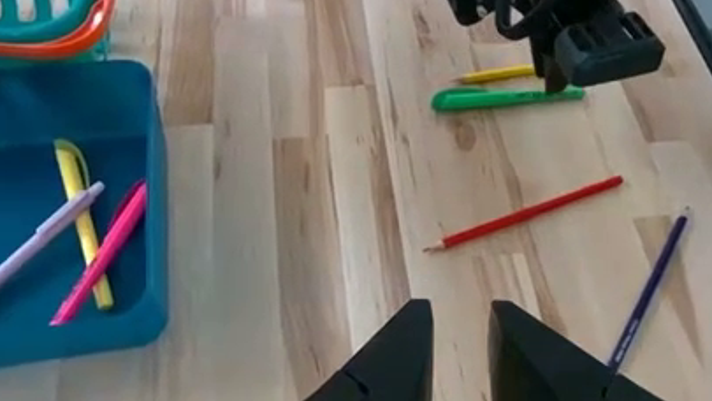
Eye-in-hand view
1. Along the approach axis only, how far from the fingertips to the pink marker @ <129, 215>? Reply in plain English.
Roughly 10.7 inches.
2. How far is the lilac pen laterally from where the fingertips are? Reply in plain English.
Estimate: 9.6 inches to the left.
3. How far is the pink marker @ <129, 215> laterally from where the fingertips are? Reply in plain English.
Roughly 8.2 inches to the left for the pink marker @ <129, 215>.
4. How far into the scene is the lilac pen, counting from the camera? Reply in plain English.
Roughly 14.7 inches from the viewpoint.
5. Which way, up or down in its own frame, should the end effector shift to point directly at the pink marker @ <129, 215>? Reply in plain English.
In gripper coordinates, pointing straight at the pink marker @ <129, 215> requires the gripper to move down.
